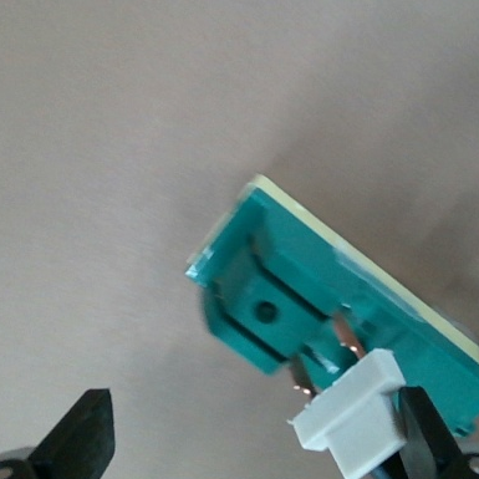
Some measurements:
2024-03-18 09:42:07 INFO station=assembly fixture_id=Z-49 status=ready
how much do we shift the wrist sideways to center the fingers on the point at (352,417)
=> 0.031 m right
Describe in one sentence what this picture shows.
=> A white plastic piece with coppery metal prongs is by a black gripper finger, next to a teal plastic part with a pale yellow edge, on a plain greyish-brown surface.
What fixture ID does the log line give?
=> Z-49
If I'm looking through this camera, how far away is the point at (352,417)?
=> approx. 0.149 m
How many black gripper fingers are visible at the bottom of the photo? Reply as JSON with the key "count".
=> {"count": 2}
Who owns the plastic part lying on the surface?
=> Can't tell from the photo.
